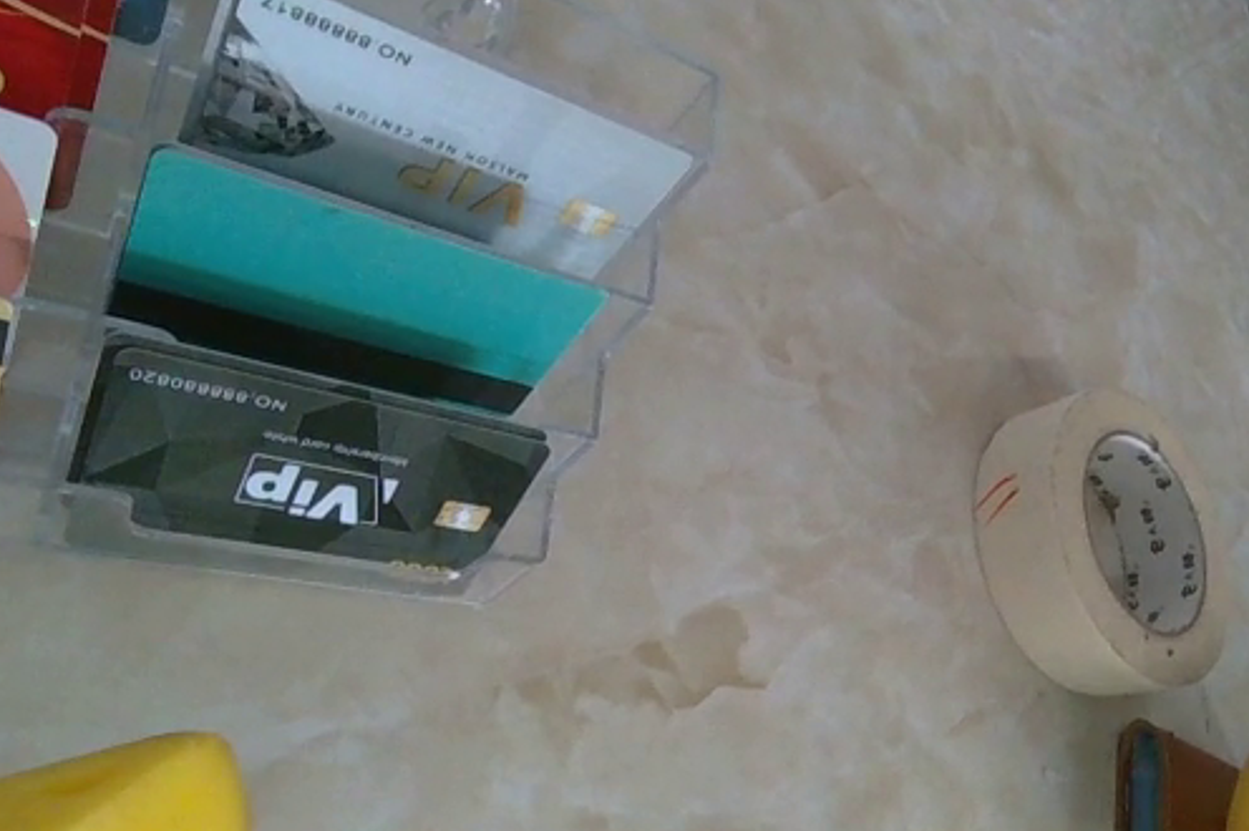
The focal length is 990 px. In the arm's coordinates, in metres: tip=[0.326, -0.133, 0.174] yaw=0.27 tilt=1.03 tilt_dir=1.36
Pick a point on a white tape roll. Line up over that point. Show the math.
White tape roll: at (1084, 507)
Going straight down, the gripper lands at: (278, 826)
Error right in the picture ≈ 0.247 m
Error up in the picture ≈ 0.113 m
Picture right, in the arm's axes = (cos(yaw), sin(yaw)) = (cos(0.27), sin(0.27)) = (0.964, 0.267)
Picture up, in the arm's axes = (-sin(yaw), cos(yaw)) = (-0.267, 0.964)
Move = error right × picture right + error up × picture up = 0.247 × (0.964, 0.267) + 0.113 × (-0.267, 0.964) = (0.208, 0.175) m
New position = tip + move = (0.326, -0.133) + (0.208, 0.175) = (0.534, 0.042) m
Distance to move = √(0.208² + 0.175²) = 0.272 m
Lined up to begin with (within 0.02 m)? 0.272 ≥ 0.02, so no
